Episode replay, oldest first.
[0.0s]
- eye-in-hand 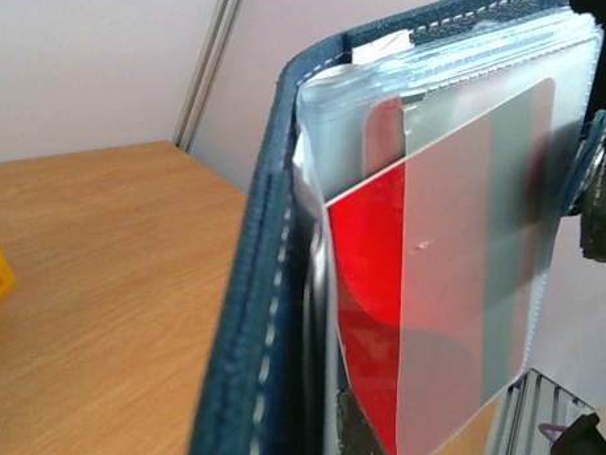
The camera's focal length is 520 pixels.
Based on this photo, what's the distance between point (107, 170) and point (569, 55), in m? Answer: approx. 0.760 metres
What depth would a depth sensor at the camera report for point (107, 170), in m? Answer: approx. 0.779 metres
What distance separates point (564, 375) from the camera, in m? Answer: approx. 0.766 metres
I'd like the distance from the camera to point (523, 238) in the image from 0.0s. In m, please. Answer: approx. 0.128 metres
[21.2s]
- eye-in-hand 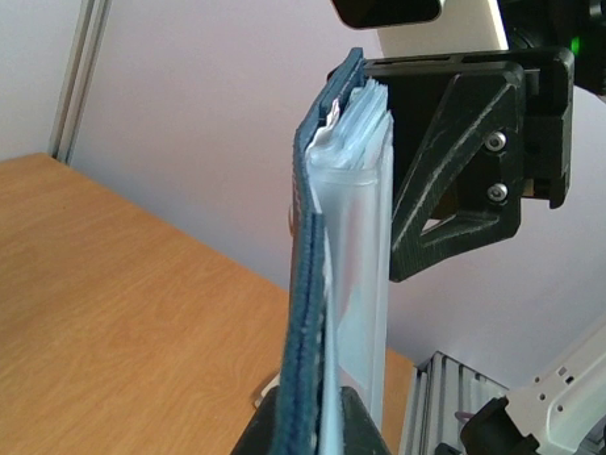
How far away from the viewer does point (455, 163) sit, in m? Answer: approx. 0.168 metres
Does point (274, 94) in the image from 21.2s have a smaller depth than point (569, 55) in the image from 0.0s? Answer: nope
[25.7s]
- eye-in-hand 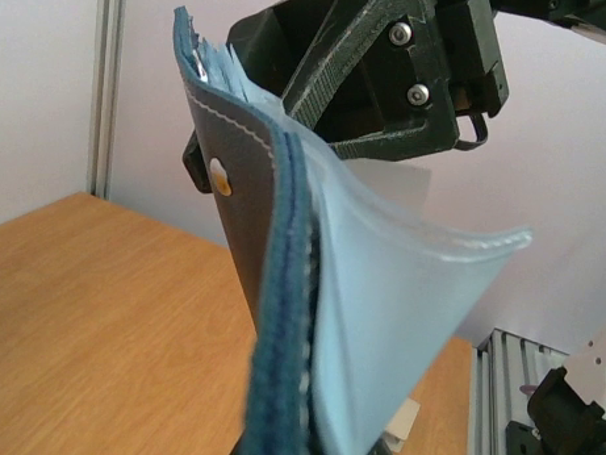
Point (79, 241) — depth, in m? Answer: approx. 0.761 metres
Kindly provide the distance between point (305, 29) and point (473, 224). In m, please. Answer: approx. 0.615 metres
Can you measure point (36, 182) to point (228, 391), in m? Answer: approx. 0.474 metres
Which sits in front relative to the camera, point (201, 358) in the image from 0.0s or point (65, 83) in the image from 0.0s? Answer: point (201, 358) in the image from 0.0s
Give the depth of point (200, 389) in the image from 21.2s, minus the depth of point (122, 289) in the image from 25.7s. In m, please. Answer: -0.122 metres
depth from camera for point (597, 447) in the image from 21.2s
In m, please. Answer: approx. 0.756 metres
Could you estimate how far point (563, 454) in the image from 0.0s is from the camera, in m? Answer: approx. 0.473 metres
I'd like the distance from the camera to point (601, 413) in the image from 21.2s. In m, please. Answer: approx. 0.442 metres
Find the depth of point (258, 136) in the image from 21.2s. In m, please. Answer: approx. 0.792 metres
